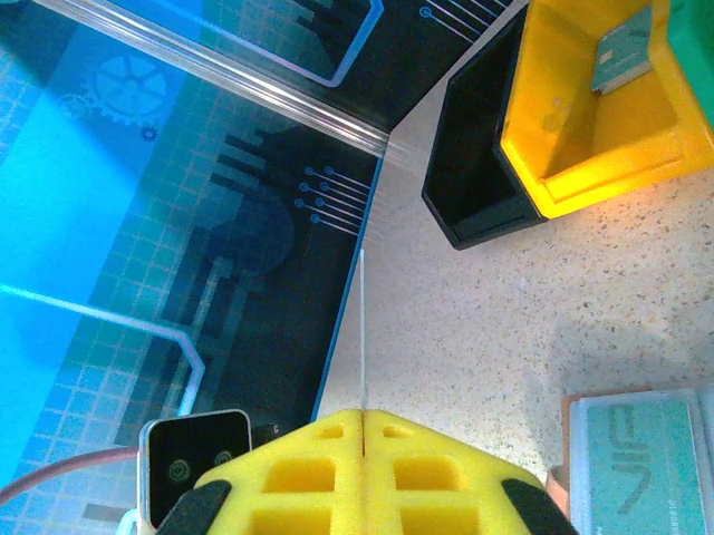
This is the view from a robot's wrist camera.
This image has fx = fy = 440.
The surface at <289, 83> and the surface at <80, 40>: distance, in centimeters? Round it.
37 cm
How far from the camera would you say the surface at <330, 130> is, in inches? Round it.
36 in
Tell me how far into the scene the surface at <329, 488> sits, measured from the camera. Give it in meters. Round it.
0.07 m
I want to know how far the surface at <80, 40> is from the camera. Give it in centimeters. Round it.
77 cm
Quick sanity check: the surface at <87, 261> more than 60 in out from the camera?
No
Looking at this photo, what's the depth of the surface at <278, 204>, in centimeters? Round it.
84 cm
